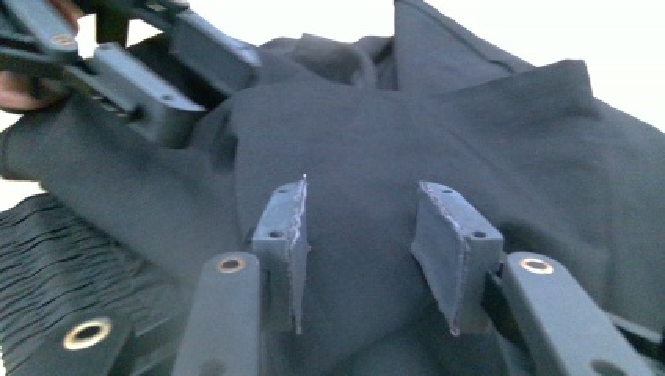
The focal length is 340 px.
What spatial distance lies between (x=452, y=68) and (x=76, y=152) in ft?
0.655

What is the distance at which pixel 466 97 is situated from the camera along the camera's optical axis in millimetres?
157

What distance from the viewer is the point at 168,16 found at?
0.527ft

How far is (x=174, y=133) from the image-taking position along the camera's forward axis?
13.1 cm

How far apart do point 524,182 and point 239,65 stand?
13.6 centimetres

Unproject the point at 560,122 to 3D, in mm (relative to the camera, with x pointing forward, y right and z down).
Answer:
(143, 97, -27)

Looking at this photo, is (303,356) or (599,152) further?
(599,152)

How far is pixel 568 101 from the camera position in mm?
141

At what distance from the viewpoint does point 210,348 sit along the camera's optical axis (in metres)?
0.048

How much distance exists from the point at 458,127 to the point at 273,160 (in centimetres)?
8.1

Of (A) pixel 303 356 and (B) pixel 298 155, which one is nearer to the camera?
(A) pixel 303 356

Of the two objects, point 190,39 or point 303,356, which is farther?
point 190,39

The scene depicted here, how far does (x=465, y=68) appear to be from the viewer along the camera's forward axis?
0.566 feet

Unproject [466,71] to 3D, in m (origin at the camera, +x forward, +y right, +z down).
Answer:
(0.171, 0.068, -0.059)

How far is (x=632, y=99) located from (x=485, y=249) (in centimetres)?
20.8

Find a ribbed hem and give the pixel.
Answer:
(54,259)

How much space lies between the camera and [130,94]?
0.399ft

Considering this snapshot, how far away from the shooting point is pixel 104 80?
12.2 centimetres

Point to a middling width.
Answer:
(364,251)
